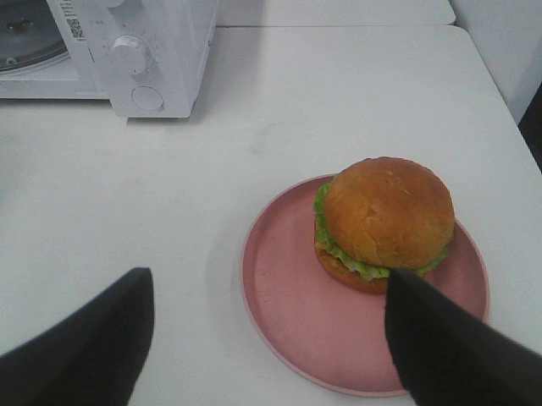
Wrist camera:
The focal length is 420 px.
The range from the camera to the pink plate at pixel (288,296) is 376 mm.
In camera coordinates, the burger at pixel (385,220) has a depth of 306 mm.
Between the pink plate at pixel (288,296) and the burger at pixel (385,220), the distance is 122 mm.
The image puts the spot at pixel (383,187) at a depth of 314 mm.
